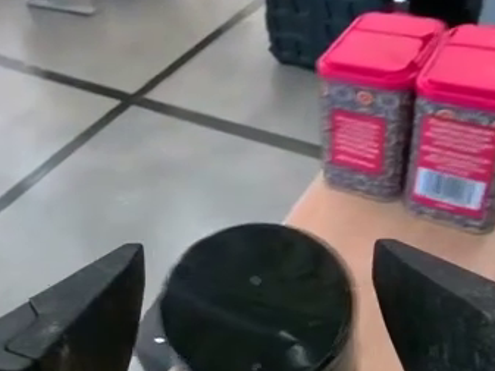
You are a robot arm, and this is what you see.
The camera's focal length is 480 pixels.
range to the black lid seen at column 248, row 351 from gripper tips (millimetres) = 20
